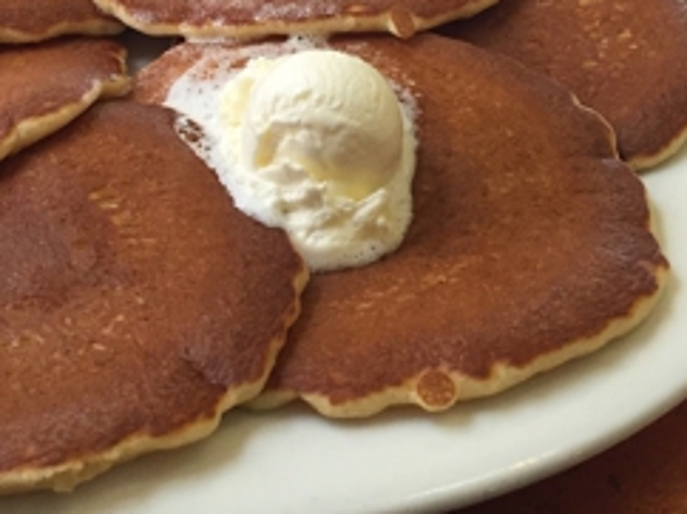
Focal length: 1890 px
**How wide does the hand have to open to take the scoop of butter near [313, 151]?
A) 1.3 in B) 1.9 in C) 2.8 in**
B

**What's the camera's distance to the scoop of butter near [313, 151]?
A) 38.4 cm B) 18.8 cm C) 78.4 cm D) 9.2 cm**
A

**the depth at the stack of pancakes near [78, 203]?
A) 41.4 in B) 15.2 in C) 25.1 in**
B

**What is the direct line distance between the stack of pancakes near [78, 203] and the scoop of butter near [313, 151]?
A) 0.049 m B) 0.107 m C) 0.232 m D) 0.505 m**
A

